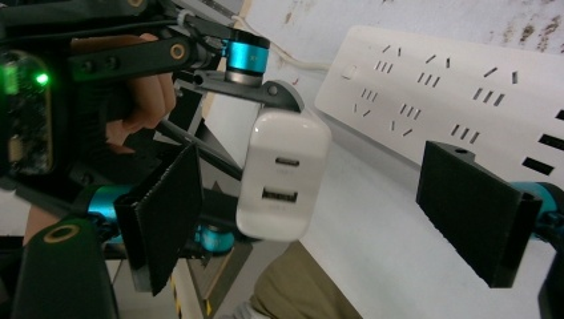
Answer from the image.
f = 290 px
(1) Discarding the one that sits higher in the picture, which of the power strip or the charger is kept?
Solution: the charger
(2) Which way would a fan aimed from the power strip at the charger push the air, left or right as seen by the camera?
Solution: left
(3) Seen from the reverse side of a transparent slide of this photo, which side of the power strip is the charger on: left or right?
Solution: right
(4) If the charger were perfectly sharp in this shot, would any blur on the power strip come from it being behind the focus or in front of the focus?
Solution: behind the focus
